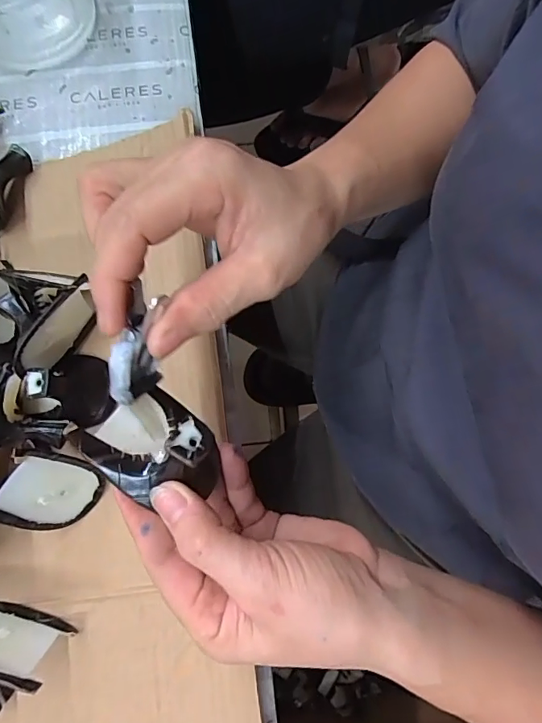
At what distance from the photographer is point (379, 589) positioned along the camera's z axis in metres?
0.214

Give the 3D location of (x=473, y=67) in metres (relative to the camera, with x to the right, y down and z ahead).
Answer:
(0.123, -0.181, 0.292)

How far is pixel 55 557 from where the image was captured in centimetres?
28.7

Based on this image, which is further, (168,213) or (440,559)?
(440,559)

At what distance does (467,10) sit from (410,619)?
1.175 ft

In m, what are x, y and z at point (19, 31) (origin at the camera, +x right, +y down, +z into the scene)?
(-0.178, -0.233, 0.315)

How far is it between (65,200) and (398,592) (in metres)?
0.315

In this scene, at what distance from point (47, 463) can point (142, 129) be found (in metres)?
0.250

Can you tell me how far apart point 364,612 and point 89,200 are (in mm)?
211

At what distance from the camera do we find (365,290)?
37.0 centimetres

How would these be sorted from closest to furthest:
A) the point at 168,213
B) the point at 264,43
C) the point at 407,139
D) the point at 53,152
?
the point at 168,213 → the point at 407,139 → the point at 53,152 → the point at 264,43

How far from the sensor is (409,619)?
214 millimetres

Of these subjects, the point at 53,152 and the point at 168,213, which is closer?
the point at 168,213

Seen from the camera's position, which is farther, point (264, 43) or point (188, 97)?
point (264, 43)

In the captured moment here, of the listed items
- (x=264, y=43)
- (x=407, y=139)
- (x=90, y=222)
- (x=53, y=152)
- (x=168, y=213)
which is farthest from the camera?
(x=264, y=43)

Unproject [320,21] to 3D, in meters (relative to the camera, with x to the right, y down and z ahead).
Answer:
(0.061, -0.429, 0.586)

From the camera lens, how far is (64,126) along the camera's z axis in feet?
1.135

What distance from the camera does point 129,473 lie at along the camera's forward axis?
0.688 feet

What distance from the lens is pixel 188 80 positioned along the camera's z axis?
1.182 ft

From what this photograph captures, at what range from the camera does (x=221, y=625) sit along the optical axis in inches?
8.26

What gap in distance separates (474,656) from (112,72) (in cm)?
43.7

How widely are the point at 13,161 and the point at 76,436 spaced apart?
229 mm

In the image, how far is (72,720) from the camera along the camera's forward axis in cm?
27.2
